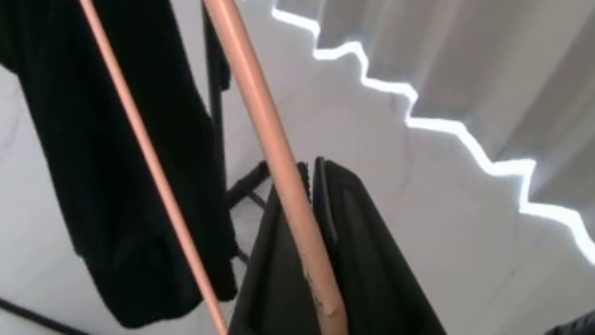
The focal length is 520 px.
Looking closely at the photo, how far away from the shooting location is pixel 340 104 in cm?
158.9

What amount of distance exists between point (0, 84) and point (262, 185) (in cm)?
84.8

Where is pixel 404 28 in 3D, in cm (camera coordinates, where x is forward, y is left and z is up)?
(135.9, -27.1, 35.5)

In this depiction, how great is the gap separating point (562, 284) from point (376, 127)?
644 mm

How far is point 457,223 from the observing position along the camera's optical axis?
1.415 metres

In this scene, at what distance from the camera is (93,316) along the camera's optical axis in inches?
46.80

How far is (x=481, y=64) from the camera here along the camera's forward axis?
1.258m

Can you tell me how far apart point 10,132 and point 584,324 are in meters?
1.433

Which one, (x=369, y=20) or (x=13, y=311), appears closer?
(x=13, y=311)

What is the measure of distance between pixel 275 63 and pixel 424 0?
21.14 inches

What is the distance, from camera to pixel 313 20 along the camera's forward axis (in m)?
1.612

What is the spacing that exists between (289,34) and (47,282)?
104.1 cm

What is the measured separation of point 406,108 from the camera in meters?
1.525

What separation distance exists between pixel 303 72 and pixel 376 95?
0.234 m

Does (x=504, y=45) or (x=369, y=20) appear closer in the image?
(x=504, y=45)

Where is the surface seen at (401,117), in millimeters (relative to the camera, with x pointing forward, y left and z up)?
(1557, -303, 145)

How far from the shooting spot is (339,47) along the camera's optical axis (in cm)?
160.8

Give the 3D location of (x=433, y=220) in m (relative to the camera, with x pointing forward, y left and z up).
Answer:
(1.419, -0.364, -0.144)

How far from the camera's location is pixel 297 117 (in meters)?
1.559

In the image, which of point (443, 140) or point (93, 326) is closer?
point (93, 326)

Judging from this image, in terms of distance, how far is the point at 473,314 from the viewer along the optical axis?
1294mm
